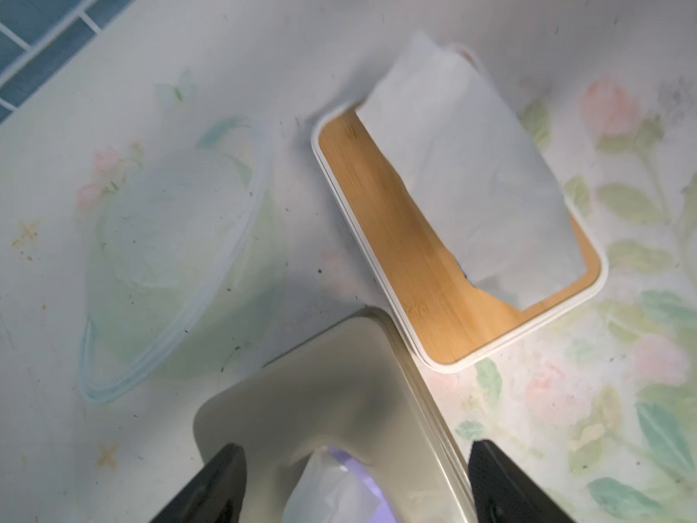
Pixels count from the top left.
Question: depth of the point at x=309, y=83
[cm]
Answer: 28.3 centimetres

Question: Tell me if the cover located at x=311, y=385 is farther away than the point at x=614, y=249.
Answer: no

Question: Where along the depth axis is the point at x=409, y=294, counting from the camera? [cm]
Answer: 17.6 centimetres

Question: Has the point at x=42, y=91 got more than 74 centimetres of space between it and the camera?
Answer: no

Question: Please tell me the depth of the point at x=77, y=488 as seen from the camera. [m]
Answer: 0.248 metres

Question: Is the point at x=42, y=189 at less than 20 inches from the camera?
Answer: yes

